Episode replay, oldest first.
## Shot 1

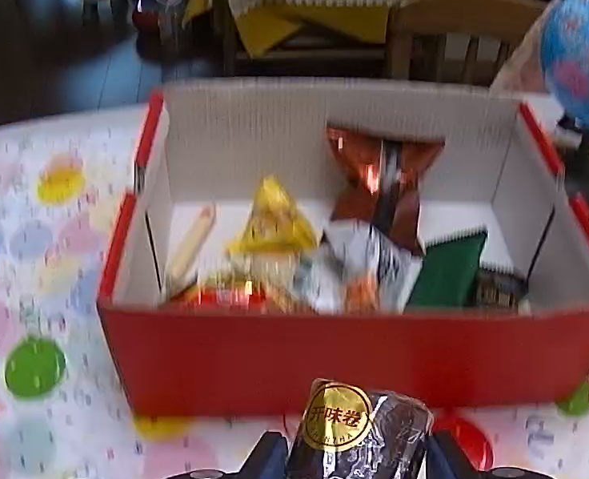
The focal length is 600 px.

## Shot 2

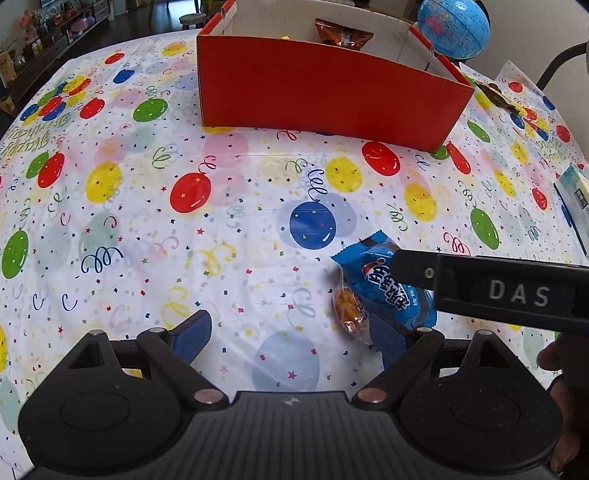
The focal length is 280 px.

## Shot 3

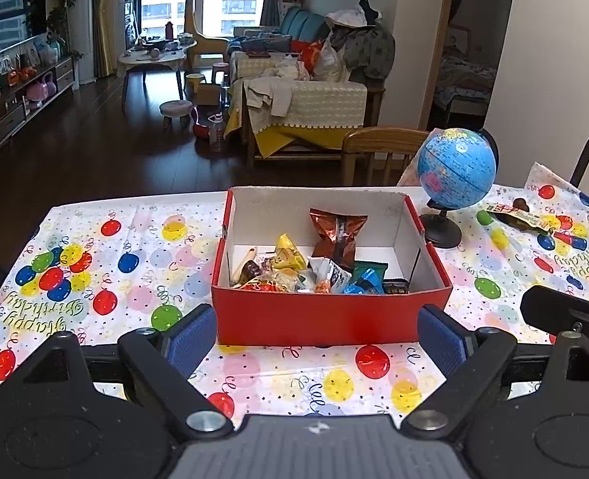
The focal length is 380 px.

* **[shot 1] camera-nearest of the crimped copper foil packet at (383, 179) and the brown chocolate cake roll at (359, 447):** The brown chocolate cake roll
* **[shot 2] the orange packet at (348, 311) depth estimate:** 7.1 inches
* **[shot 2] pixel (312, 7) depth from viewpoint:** 12.2 inches
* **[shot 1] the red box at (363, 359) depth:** 12.0 inches
